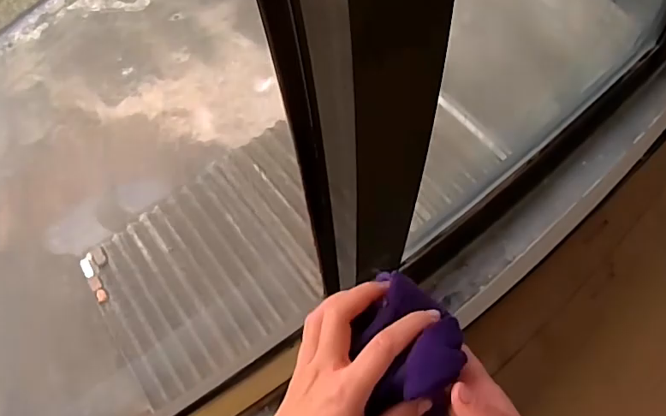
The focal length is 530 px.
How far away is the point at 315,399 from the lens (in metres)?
0.338

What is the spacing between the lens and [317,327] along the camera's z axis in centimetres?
35.8

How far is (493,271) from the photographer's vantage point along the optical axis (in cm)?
84.6

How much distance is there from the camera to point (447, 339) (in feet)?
1.120

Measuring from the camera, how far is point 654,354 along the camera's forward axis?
141.5 centimetres

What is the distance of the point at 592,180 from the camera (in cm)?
92.0
